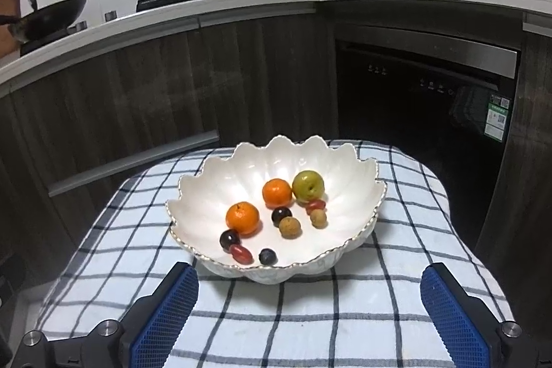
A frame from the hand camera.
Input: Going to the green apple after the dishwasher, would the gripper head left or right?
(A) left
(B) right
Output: A
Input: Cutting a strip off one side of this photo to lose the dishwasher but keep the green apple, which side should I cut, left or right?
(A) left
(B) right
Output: B
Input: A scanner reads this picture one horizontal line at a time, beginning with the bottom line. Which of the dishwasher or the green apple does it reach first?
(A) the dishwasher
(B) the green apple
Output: B
